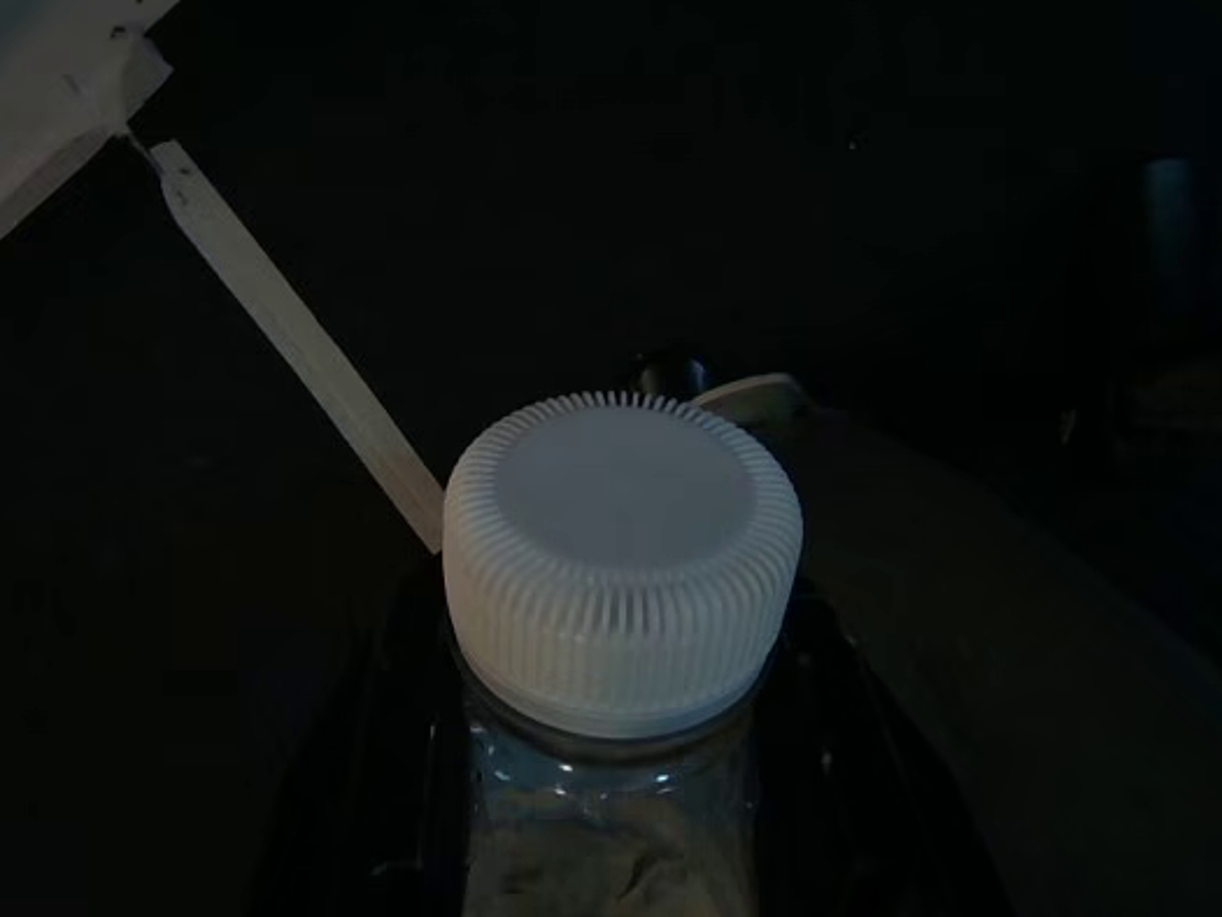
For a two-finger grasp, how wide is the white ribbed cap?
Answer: 27mm
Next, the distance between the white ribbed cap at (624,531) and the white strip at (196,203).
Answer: 579mm
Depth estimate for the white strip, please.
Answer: 578mm
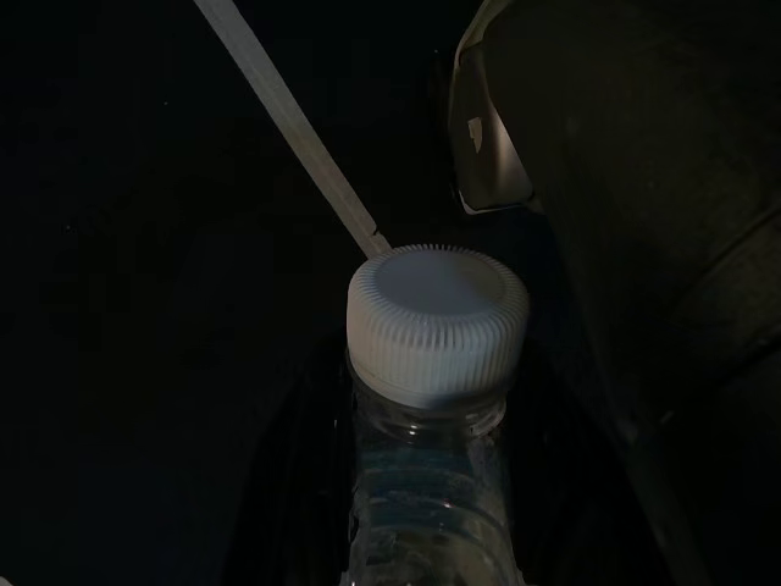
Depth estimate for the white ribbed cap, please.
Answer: 70mm
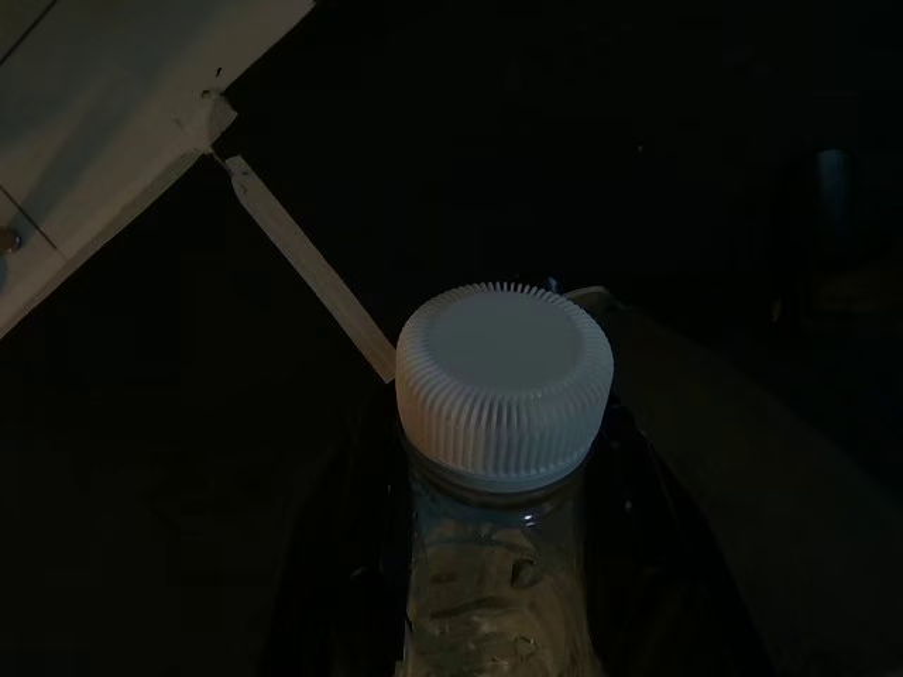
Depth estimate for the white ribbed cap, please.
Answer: 69mm
